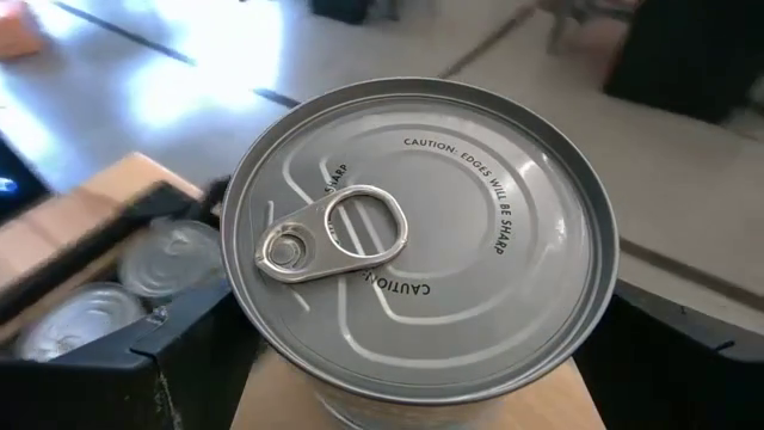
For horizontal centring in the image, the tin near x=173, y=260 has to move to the right.
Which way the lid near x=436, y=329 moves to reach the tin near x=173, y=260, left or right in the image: left.
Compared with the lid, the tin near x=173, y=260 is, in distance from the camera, farther.
